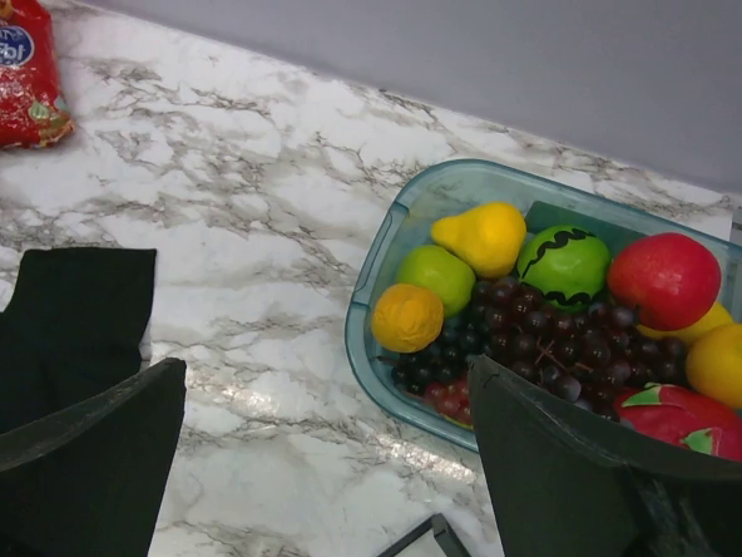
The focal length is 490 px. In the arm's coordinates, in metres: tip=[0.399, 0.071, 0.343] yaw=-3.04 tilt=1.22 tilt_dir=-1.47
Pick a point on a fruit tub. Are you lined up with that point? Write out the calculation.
Fruit tub: pixel (517, 314)
Where the gripper would land if lowered straight down: (339, 446)
Error right in the picture: about 0.148 m
Error up in the picture: about 0.097 m
Picture right, in the arm's axes = (cos(yaw), sin(yaw)) = (cos(-3.04), sin(-3.04)) = (-0.995, -0.101)
Picture up, in the arm's axes = (-sin(yaw), cos(yaw)) = (0.101, -0.995)
Move = error right * picture right + error up * picture up = 0.148 * (-0.995, -0.101) + 0.097 * (0.101, -0.995) = (-0.137, -0.111) m
Goal = tip + move = (0.399, 0.071) + (-0.137, -0.111) = (0.262, -0.040) m
Distance to move = sqrt((-0.137)^2 + (-0.111)^2) = 0.176 m
Lined up (within 0.02 m)? 0.176 >= 0.02, so no
